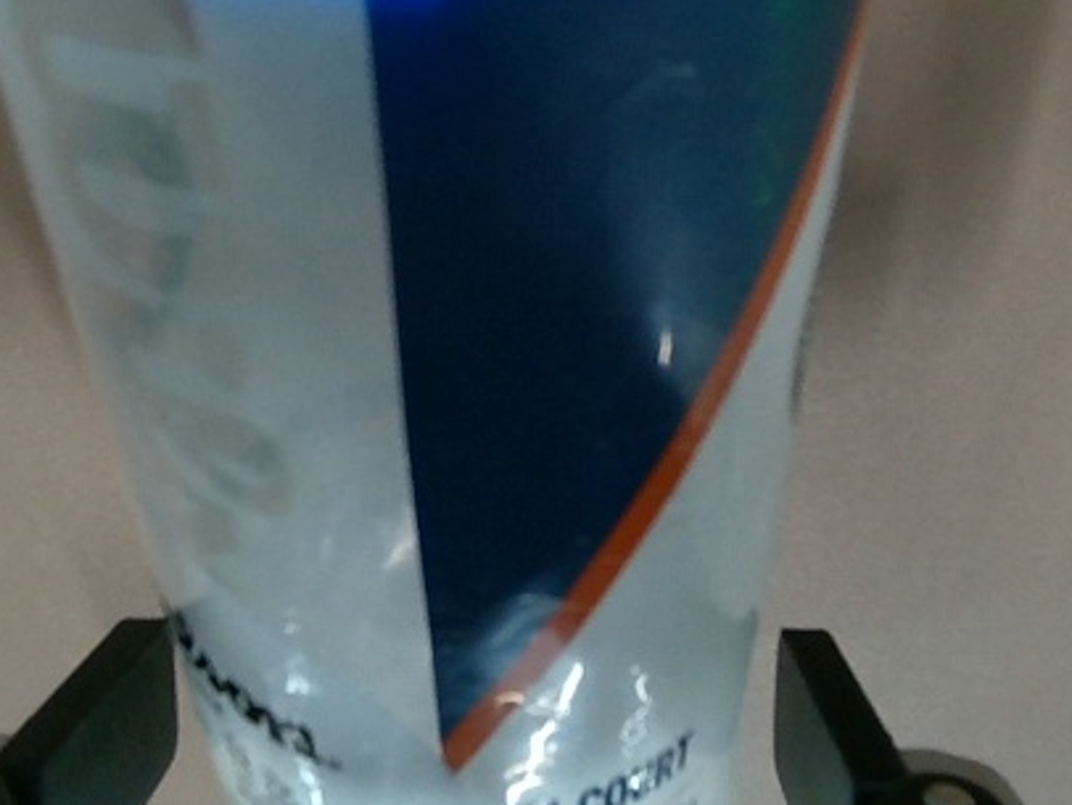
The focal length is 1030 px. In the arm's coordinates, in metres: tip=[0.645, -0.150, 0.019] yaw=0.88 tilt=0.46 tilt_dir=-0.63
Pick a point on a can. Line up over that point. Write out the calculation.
Can: at (479, 186)
Where the gripper would land: (479, 569)
Offset right in the picture ≈ 0.006 m
Offset up in the picture ≈ 0.112 m
Picture right, in the arm's axes = (cos(yaw), sin(yaw)) = (cos(0.88), sin(0.88)) = (0.637, 0.771)
Picture up, in the arm's axes = (-sin(yaw), cos(yaw)) = (-0.771, 0.637)
Move = offset right * picture right + offset up * picture up = 0.006 * (0.637, 0.771) + 0.112 * (-0.771, 0.637) = (-0.083, 0.076) m
Target = tip + move = (0.645, -0.150) + (-0.083, 0.076) = (0.562, -0.074) m
Distance to move = sqrt((-0.083)^2 + 0.076^2) = 0.113 m
Lined up before moving (within 0.02 m)? 0.113 >= 0.02, so no
